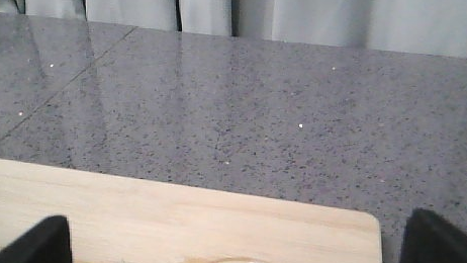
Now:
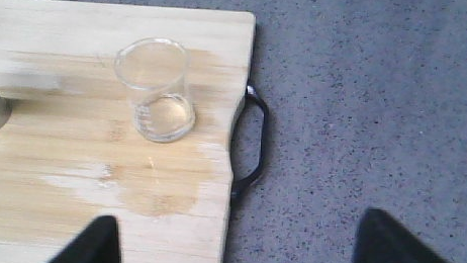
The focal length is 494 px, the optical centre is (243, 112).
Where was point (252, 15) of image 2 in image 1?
[374, 219]
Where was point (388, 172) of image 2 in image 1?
out of view
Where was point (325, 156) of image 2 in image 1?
out of view
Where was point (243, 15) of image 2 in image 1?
[360, 217]
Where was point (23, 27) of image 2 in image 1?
[20, 208]
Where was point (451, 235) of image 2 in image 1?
out of view
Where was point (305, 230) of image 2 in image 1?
out of view
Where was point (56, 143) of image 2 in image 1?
out of view
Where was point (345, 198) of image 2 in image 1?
out of view
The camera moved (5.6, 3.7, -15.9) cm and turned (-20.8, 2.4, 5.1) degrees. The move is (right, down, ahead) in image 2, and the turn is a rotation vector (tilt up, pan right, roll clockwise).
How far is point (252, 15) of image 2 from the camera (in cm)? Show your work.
Match in image 1: (374, 219)
Lens distortion: small
Corrected for the turn = (374, 219) rotated by (20.8, -2.4, -5.1) degrees = (352, 27)
Shift in x = 352 - 252 = 100 px
Pixels from centre = 352 - 243 = 109 px
Depth = (focal length · move right - pixels from centre · move ahead) / shift = (494 · 5.6 - 109 · (-15.9)) / 100 = (2766.4 - (-1733.1)) / 100 = 4499.5 / 100 = 45.0 cm
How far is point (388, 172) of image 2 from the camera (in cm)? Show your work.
Match in image 1: out of view, so can't triangulate
Depth ≈ 36.0 cm
